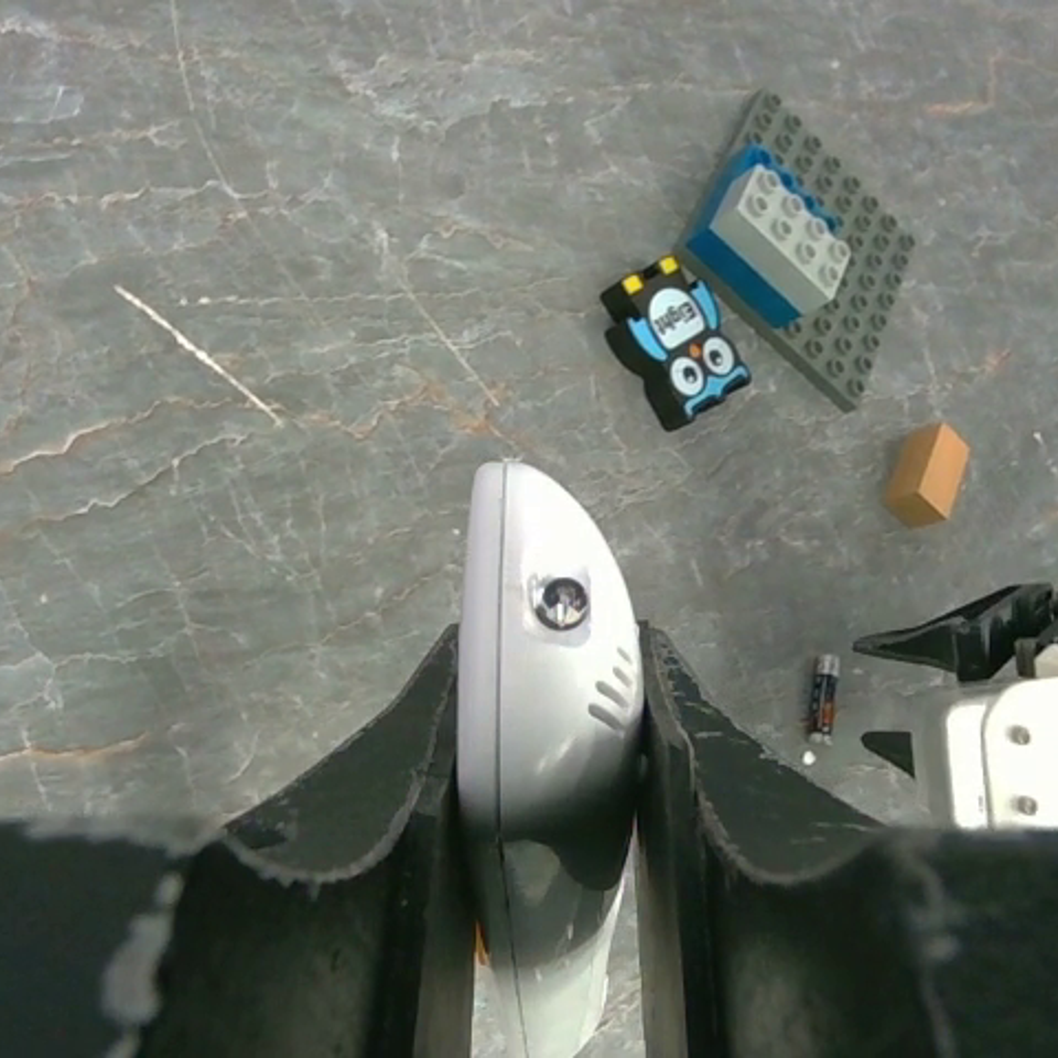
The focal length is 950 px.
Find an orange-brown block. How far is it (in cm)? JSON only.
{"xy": [933, 461], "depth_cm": 49.3}
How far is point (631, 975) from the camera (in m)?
0.37
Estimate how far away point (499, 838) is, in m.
0.10
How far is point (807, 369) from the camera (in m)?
0.48
